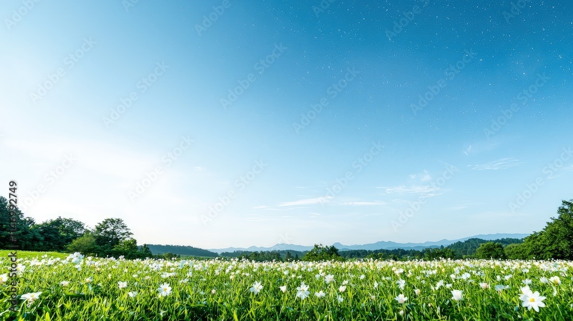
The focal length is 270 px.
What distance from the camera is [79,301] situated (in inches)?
141

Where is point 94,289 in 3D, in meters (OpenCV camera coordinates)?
(-2.90, 1.95, 4.15)

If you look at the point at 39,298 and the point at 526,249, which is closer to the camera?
the point at 39,298

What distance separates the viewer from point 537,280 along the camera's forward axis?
490 cm

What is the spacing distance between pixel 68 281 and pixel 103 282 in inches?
21.0

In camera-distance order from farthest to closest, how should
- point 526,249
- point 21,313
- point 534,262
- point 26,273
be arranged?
point 526,249 > point 534,262 > point 26,273 > point 21,313

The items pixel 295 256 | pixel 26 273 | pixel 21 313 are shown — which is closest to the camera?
pixel 21 313

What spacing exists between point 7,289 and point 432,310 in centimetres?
563

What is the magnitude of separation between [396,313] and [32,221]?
86884 millimetres

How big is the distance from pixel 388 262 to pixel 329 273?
181 inches

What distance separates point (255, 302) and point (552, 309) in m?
3.26

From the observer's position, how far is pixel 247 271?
6.80 meters

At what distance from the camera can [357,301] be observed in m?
3.71

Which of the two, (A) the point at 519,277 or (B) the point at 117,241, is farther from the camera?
(B) the point at 117,241

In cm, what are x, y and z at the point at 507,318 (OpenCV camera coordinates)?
(233, 167, 289)

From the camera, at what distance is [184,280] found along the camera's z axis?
4.87 meters

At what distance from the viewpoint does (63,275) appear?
5.25 metres

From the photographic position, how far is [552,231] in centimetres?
6359

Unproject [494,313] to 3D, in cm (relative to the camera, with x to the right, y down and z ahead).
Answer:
(237, 174, 313)

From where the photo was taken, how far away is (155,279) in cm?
520

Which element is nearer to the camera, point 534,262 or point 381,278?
point 381,278

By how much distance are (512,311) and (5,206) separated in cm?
8106

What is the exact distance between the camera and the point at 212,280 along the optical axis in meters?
5.49
